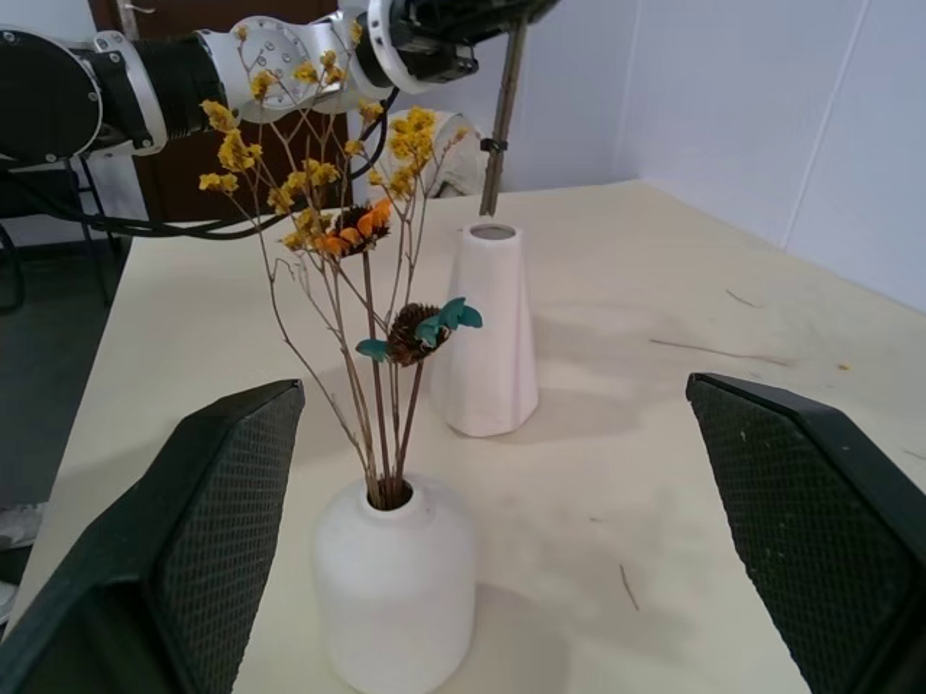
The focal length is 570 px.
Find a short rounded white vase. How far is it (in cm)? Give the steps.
Pixel: (397, 570)
Edges: (316, 584), (475, 584)
Span in the image = 475 - 316 = 159 px
Real span: about 6.7 cm
Distance from the camera = focal length * real span / span in the image = 570 * 6.7 / 159 = 24.0 cm
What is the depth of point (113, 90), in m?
0.303
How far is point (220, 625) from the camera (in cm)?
6.8
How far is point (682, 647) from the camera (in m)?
0.288
